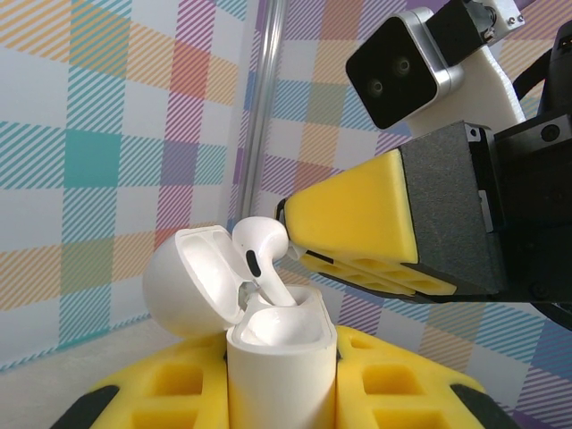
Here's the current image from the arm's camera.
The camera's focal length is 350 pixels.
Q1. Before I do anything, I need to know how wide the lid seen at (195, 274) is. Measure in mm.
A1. 20 millimeters.

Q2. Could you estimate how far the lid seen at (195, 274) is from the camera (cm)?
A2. 5.8 centimeters.

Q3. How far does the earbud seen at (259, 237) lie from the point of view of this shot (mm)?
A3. 93 millimeters.

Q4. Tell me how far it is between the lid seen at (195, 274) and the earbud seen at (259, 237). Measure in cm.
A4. 3.6 centimeters.

